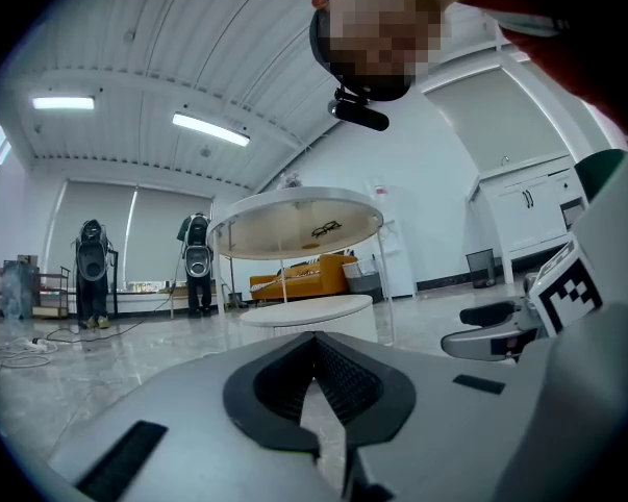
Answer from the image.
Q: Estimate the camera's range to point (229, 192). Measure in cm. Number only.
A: 343.3
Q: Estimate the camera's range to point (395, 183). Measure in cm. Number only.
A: 167.9
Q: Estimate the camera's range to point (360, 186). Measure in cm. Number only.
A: 198.3
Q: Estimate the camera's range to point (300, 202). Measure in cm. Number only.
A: 29.1
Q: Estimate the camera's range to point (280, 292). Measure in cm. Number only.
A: 199.3
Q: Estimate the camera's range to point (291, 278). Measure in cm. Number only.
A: 191.3
